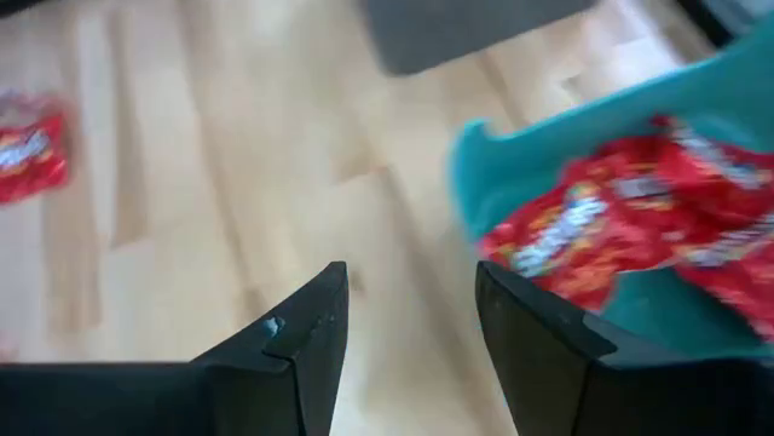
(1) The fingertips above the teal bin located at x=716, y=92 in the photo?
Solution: no
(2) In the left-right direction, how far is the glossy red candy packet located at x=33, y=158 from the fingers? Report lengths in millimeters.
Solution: 284 left
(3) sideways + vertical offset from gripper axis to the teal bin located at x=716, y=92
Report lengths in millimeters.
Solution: 176 right / 43 up
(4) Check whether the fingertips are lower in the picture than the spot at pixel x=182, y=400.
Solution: no
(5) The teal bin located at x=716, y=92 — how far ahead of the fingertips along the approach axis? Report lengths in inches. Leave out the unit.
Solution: 5.3
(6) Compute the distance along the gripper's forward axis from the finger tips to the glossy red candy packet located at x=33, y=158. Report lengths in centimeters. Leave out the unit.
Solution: 20.0
